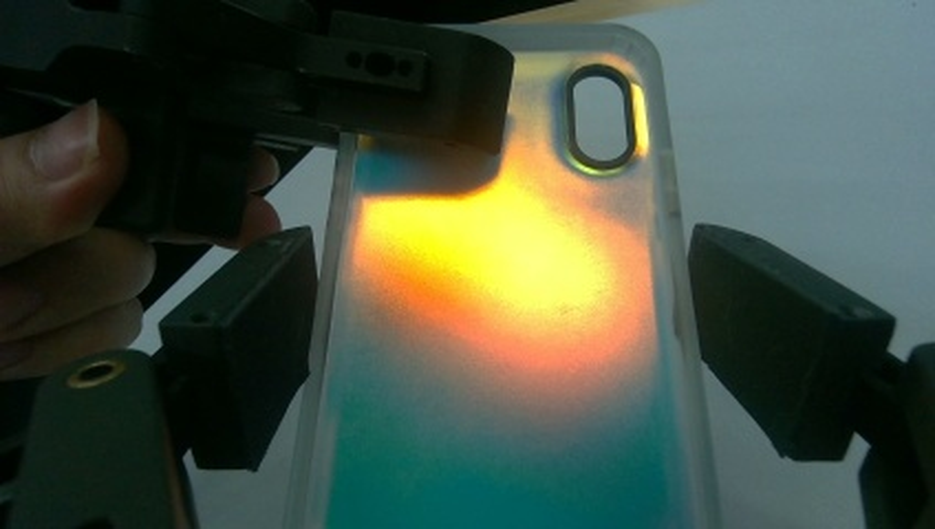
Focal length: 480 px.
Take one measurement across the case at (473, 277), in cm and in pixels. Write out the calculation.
Actual span ≈ 6.4 cm
Edge pixels: (323, 277), (684, 277)
Apparent span = 684 - 323 = 361 px
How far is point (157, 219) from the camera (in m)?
0.11
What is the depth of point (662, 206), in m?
0.09
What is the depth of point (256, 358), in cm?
7.2
